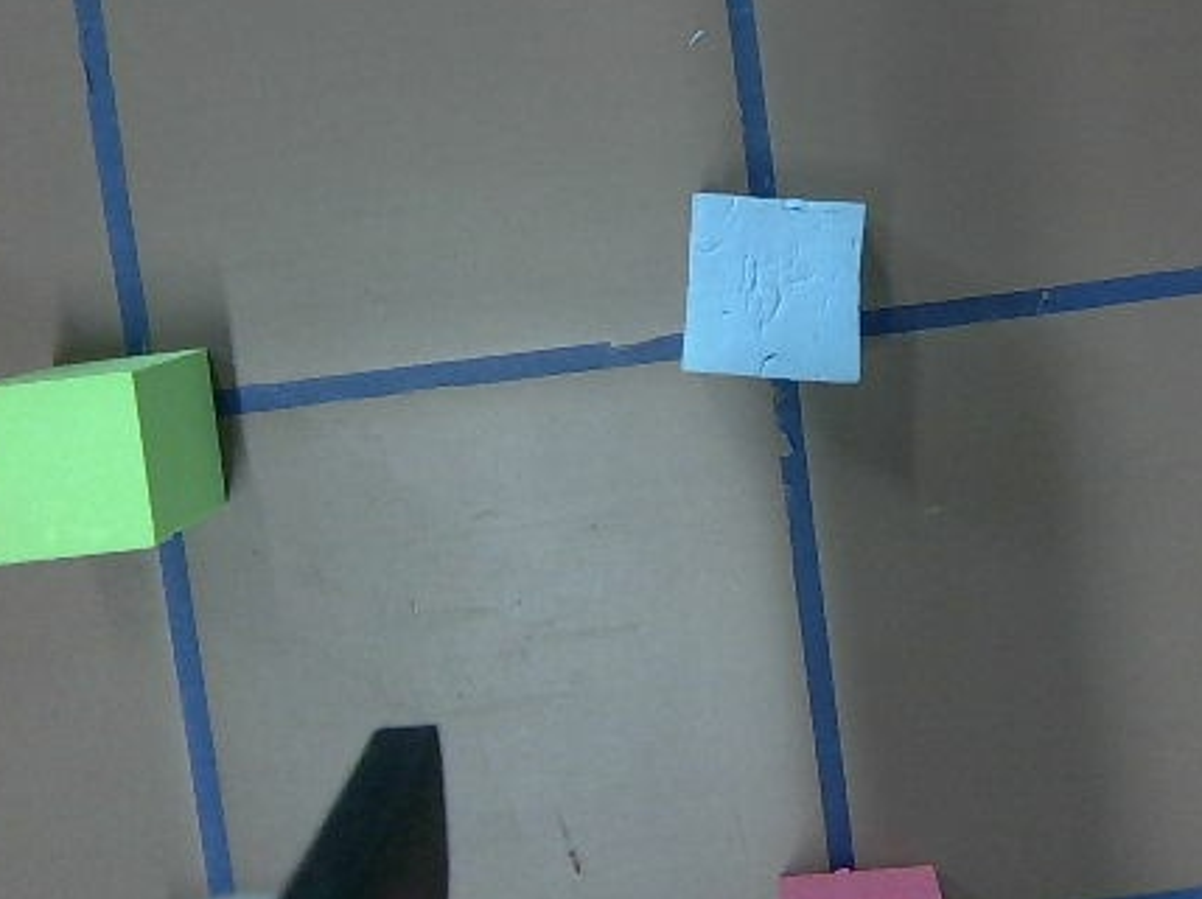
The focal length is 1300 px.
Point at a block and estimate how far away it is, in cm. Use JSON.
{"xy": [91, 457], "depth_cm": 43.3}
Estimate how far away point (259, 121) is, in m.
0.488
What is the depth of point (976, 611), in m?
0.496
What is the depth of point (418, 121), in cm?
48.7
